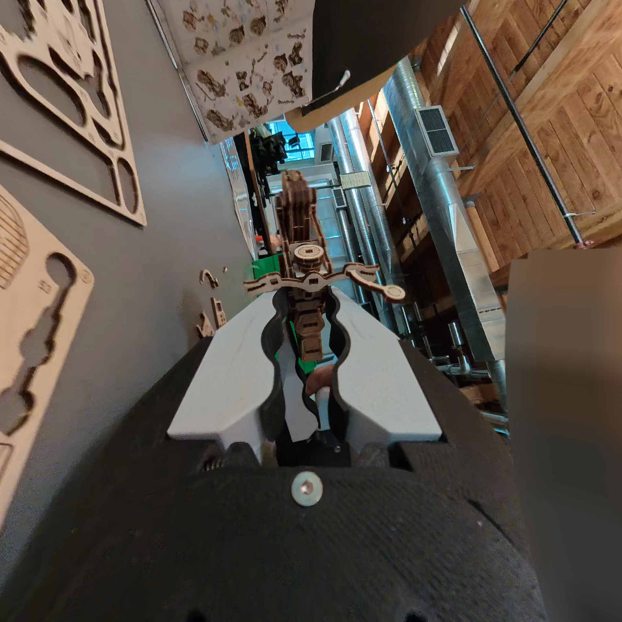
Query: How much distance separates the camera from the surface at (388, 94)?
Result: 350.1 cm
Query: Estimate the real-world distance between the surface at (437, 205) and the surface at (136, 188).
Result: 335.1 cm
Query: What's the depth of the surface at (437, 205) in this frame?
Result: 291.8 cm
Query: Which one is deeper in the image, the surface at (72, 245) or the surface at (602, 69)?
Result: The surface at (602, 69)
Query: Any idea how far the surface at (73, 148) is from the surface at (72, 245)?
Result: 4.1 cm
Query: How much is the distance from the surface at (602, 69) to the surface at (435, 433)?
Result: 349.4 cm
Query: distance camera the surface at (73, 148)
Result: 10.1 cm
